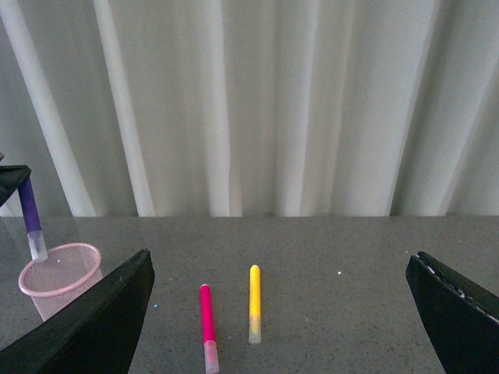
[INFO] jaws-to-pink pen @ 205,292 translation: 73 millimeters to the left / 283 millimeters down / 239 millimeters forward.
